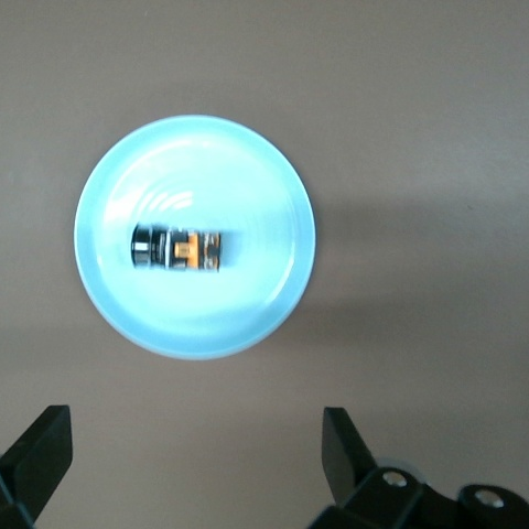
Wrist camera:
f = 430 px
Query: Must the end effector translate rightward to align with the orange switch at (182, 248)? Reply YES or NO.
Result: NO.
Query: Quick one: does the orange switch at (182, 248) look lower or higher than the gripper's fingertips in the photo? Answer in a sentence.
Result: The orange switch at (182, 248) is higher in the photo.
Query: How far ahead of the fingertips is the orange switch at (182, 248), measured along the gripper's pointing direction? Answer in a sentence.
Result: Counting only the direction the gripper points, the orange switch at (182, 248) is ahead of the jaw tips by 15.2 centimetres.
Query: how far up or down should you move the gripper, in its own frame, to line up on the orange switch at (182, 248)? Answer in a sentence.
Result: The TCP, moving up or down in the gripper's own frame to center on the orange switch at (182, 248), needs to go 6.4 centimetres up.
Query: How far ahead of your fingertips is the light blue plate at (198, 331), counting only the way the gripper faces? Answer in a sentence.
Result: The fingertips would draw level with the light blue plate at (198, 331) after a forward move of 18.6 centimetres.
